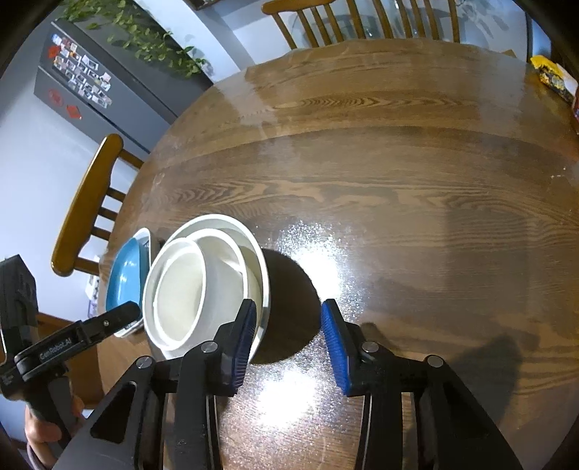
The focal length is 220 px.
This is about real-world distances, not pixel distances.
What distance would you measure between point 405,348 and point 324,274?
0.292ft

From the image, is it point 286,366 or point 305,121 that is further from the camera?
point 305,121

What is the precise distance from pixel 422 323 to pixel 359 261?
0.071m

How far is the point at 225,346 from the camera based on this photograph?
0.260 feet

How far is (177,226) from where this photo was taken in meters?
0.292

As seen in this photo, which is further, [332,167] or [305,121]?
[305,121]

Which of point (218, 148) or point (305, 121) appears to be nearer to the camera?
point (305, 121)

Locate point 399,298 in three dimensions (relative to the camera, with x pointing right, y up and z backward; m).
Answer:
(0.084, -0.037, -0.148)

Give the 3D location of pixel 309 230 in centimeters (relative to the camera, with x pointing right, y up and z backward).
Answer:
(2.0, 1.5, -20.0)

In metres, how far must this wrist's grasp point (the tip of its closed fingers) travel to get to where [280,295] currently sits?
0.061

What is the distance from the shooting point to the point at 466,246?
0.442 feet

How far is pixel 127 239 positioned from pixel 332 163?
1.315 ft

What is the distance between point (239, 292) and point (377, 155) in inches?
7.09

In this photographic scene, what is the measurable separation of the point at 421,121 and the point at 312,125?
0.135 m

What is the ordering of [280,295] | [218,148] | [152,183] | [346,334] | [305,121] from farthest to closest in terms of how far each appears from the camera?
[152,183], [218,148], [305,121], [280,295], [346,334]

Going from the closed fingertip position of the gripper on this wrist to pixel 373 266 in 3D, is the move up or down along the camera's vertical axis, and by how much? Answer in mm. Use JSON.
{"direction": "up", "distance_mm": 22}

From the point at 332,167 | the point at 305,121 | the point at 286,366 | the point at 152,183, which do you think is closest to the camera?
the point at 286,366

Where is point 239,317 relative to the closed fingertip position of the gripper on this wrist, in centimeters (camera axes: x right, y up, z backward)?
(-2.3, 0.4, 3.1)

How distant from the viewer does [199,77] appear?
40.02 inches

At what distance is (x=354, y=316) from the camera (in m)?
0.158

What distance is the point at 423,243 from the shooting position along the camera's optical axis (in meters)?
0.153

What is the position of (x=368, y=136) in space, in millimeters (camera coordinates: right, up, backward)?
(88, 120, -209)

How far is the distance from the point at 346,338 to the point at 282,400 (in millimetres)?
118

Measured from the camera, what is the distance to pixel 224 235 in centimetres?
15.8

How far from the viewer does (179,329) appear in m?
0.158

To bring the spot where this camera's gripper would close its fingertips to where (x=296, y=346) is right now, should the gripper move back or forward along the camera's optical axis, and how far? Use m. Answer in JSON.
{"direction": "forward", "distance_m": 0.038}

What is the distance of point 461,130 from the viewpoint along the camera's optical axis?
0.532 feet
